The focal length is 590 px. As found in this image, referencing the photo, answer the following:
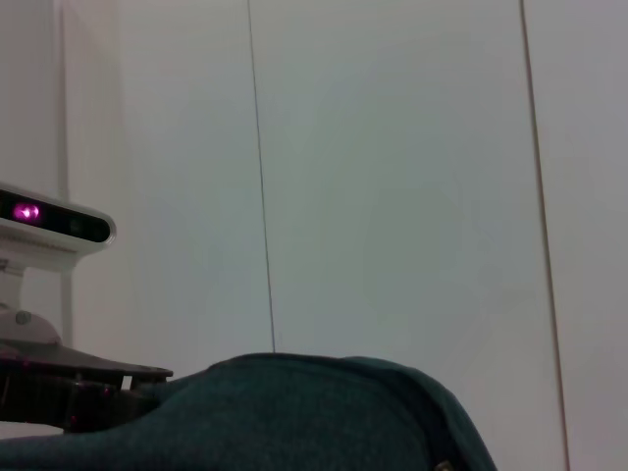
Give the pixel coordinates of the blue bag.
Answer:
[295, 413]

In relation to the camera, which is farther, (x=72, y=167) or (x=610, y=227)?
(x=72, y=167)

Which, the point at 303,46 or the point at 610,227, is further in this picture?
the point at 303,46

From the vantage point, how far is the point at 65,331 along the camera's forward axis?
122.0 cm

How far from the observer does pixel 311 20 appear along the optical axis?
0.641 m

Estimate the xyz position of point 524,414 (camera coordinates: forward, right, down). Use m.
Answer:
(0.461, 0.157, 0.136)

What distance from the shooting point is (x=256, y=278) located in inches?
28.30

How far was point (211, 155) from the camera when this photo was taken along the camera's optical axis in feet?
2.627

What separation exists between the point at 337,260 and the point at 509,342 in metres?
0.202

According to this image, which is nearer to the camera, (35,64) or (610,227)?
(610,227)

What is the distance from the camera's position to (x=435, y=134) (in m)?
0.516

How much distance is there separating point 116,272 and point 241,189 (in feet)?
1.349

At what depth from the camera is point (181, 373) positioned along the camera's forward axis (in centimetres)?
85.8

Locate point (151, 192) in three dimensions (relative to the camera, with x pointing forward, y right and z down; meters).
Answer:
(0.937, -0.266, -0.070)

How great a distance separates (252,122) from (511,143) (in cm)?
35.9

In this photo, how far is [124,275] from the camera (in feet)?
3.330

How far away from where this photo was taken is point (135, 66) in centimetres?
98.0

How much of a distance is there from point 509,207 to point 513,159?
3.7cm
